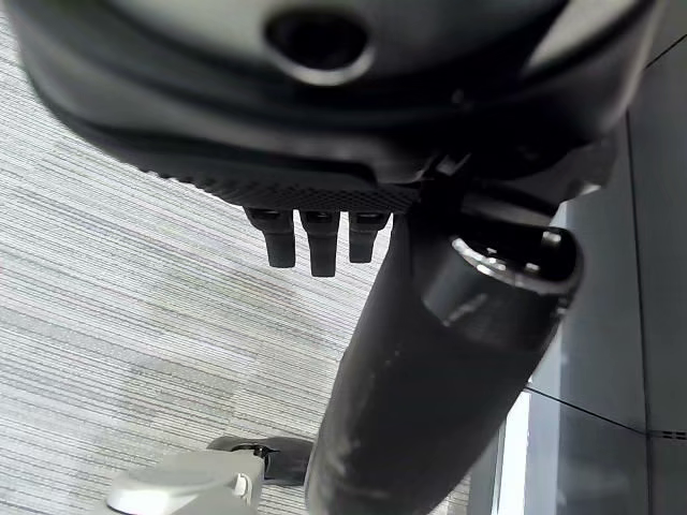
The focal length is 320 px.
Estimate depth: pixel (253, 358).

roughly 0.570 m

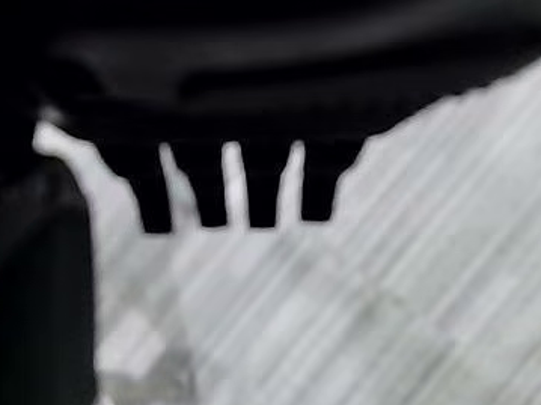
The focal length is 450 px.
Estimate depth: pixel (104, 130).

roughly 0.066 m

